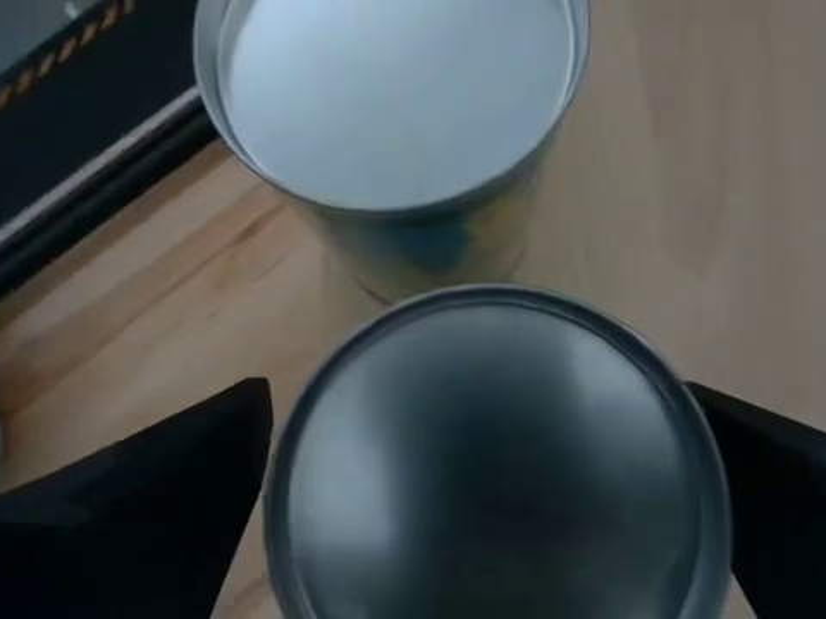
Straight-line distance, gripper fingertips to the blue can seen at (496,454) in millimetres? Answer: 31 millimeters
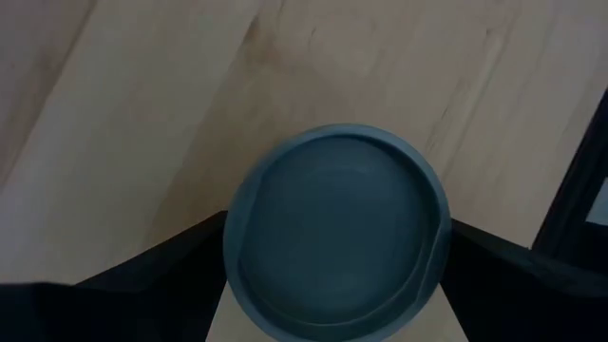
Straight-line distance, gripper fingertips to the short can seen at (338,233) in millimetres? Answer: 13 millimeters
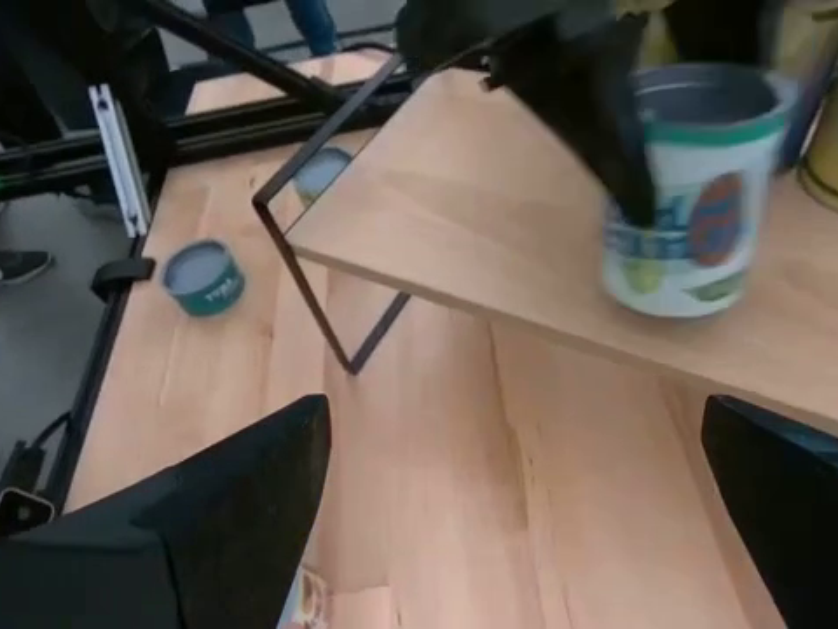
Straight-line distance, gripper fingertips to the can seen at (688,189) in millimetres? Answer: 126 millimeters
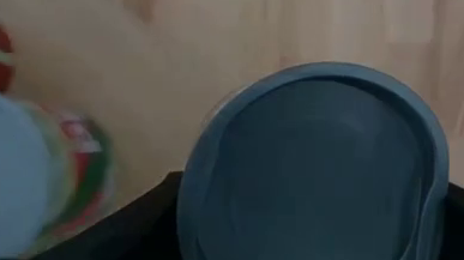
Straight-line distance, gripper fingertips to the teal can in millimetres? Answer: 17 millimeters
